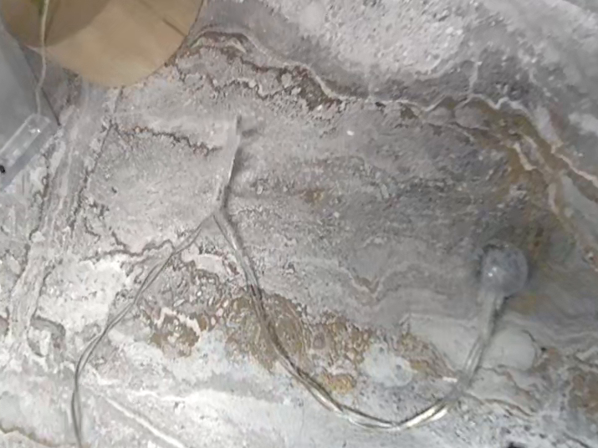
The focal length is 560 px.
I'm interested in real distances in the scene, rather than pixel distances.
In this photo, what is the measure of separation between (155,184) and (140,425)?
0.328 ft

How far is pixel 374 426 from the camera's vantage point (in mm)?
208

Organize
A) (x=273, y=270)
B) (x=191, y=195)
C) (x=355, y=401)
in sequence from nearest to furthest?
(x=355, y=401) < (x=273, y=270) < (x=191, y=195)

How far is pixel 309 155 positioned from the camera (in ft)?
0.766

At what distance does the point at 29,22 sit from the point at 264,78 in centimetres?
11.2

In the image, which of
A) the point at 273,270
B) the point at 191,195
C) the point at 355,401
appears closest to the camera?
the point at 355,401

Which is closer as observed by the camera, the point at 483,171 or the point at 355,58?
the point at 483,171

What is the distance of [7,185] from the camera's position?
0.999 ft

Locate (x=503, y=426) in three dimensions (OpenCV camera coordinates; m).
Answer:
(0.064, 0.059, 0.192)

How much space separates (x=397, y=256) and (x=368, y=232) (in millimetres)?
14

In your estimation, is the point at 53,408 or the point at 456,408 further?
the point at 53,408

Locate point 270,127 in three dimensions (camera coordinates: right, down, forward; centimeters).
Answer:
(-1.4, -4.0, 24.3)

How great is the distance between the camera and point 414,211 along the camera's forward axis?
0.699 feet

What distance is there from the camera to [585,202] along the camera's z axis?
0.192 meters

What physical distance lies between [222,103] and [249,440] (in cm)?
13.4

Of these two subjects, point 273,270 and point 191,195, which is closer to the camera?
point 273,270

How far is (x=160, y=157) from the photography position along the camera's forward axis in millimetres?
264

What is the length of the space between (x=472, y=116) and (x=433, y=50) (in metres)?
0.030

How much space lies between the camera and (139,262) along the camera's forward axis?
259mm

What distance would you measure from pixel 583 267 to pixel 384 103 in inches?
3.44

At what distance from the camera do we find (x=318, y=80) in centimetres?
23.7

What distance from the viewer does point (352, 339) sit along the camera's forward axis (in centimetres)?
21.5

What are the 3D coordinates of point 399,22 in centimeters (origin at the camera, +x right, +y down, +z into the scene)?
(4.0, -7.7, 22.6)
